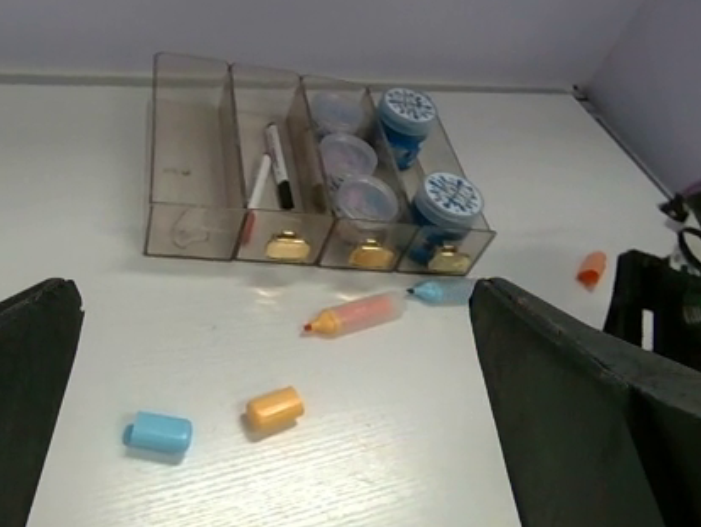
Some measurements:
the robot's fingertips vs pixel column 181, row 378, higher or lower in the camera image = higher
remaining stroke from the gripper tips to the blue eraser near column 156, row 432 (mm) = 87
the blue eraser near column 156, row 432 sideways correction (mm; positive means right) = -90
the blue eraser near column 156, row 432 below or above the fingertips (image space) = below
